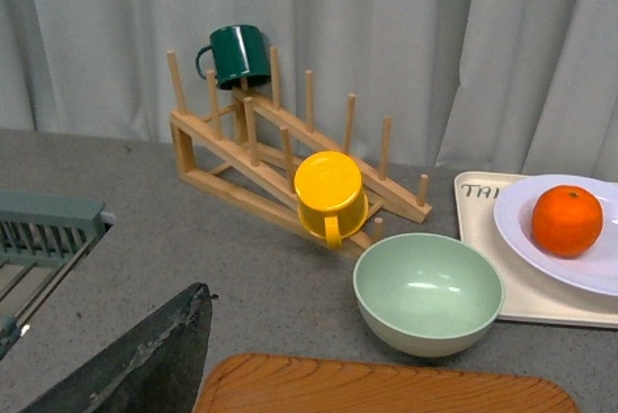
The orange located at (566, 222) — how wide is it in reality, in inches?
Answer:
approximately 2.9 in
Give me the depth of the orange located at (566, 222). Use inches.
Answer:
approximately 22.0 in
